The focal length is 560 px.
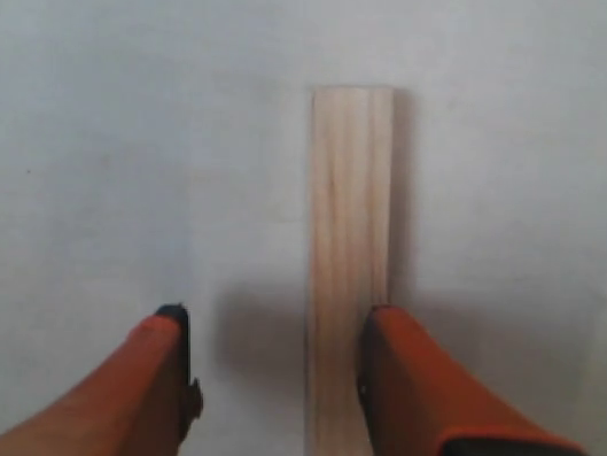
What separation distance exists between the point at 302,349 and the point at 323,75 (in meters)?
0.07

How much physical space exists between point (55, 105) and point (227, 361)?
0.07m

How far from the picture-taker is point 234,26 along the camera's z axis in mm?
120

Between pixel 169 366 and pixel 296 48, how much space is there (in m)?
0.07

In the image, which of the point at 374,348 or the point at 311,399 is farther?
the point at 311,399

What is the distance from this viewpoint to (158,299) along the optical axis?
0.14 m

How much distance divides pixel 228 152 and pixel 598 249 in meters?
0.09

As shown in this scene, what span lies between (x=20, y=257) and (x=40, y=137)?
0.098 ft

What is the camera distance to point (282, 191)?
0.13 meters

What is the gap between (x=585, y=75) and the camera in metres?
0.12

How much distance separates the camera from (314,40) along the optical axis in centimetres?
12.0

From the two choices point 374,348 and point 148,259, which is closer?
point 374,348

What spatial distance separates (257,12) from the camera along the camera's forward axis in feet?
0.39

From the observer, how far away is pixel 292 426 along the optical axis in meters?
0.14

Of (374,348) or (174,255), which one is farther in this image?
(174,255)

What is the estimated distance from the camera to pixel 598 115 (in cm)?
12.3

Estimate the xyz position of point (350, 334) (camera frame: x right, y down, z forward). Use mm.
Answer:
(10, 24, 128)

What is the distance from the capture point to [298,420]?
144mm

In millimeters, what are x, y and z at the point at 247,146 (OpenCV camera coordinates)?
(-13, -18, 126)

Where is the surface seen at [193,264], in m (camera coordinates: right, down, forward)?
(-0.026, 0.009, 0.134)

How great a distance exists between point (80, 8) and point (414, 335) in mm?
97
